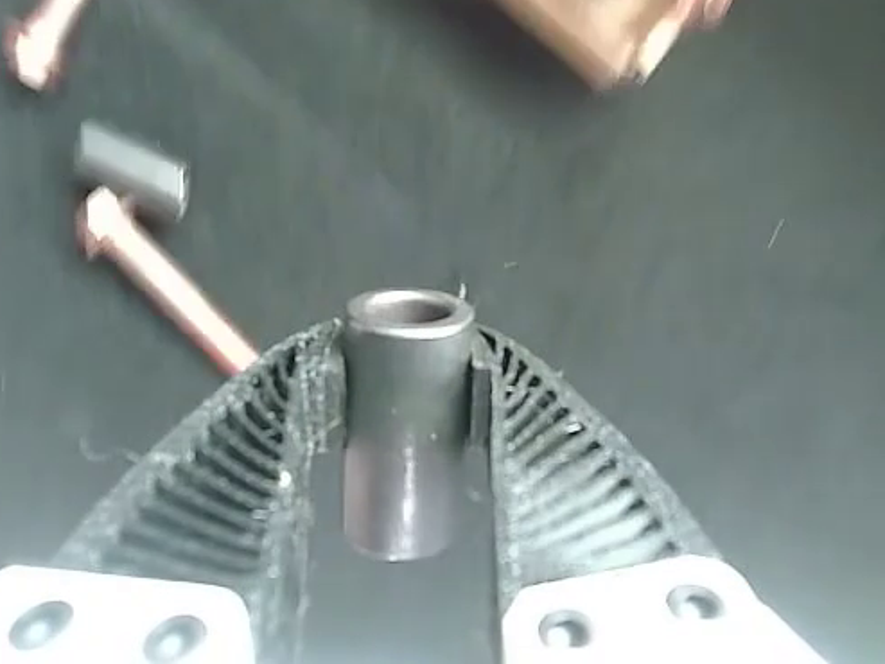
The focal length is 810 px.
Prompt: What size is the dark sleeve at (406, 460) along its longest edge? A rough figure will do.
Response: Best guess, 4 centimeters.

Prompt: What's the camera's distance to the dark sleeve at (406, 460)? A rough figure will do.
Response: Approximately 12 centimeters.

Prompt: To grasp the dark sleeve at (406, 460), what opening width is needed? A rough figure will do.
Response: My estimate is 2 centimeters.

